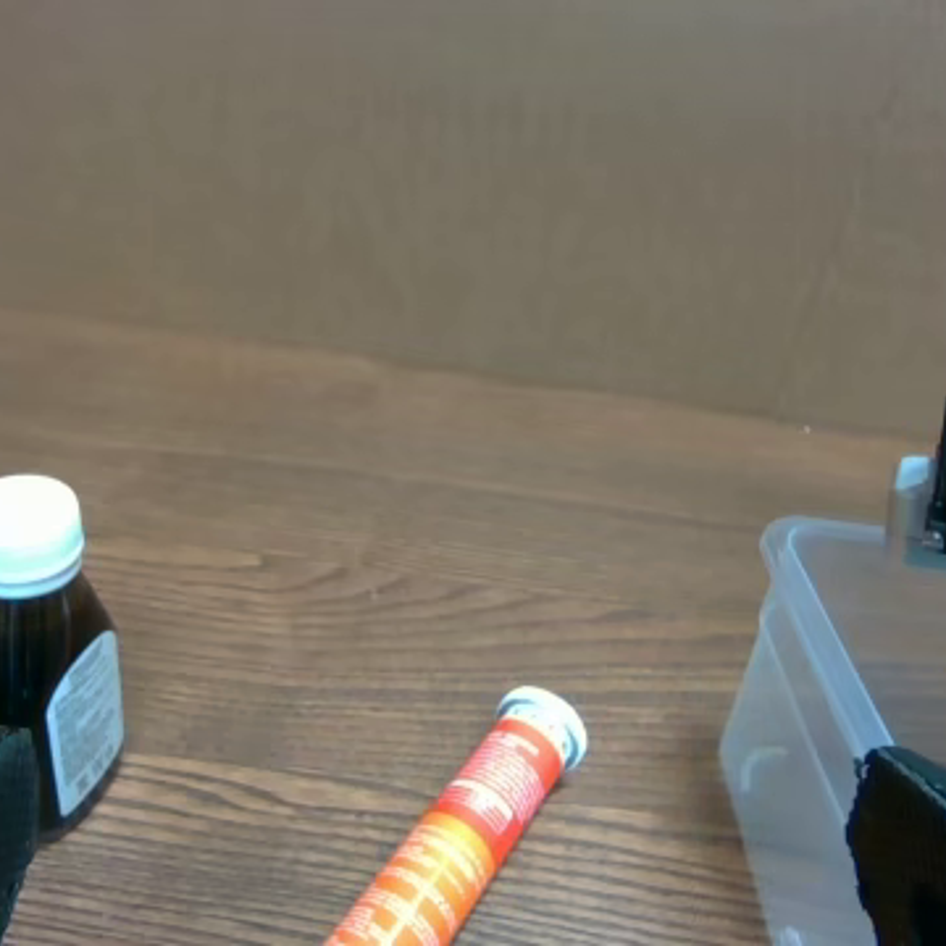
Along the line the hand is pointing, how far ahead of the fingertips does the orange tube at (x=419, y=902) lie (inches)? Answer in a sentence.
The gripper's remaining advance to be level with the orange tube at (x=419, y=902) is 3.3 in.
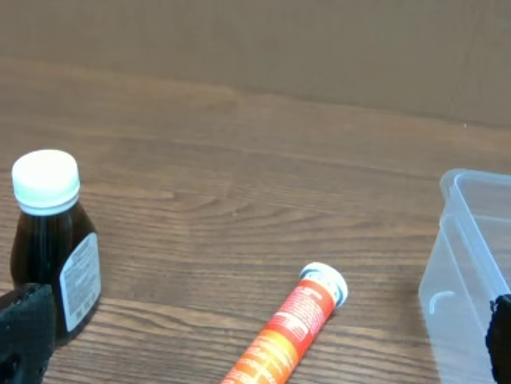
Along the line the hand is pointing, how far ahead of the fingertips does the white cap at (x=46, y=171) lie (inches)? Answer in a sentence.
The gripper's remaining advance to be level with the white cap at (x=46, y=171) is 4.7 in.
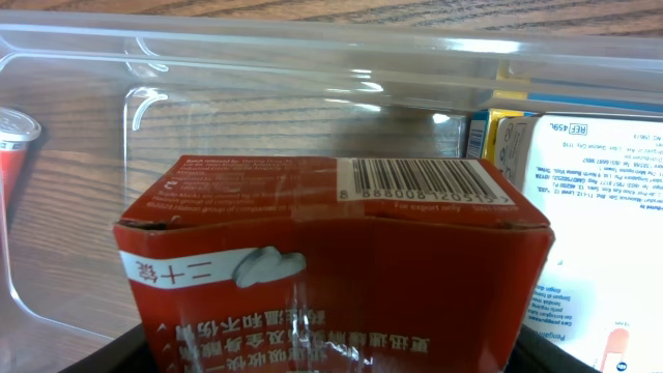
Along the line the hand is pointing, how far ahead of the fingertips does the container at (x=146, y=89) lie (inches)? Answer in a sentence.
The gripper's remaining advance to be level with the container at (x=146, y=89) is 5.4 in.
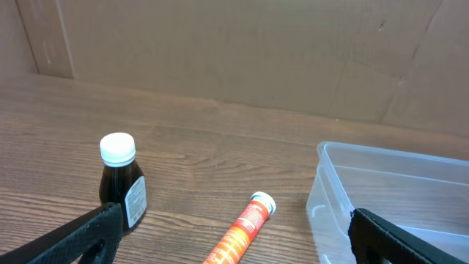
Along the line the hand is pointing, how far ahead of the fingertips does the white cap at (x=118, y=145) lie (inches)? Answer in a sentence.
The gripper's remaining advance to be level with the white cap at (x=118, y=145) is 4.6 in.
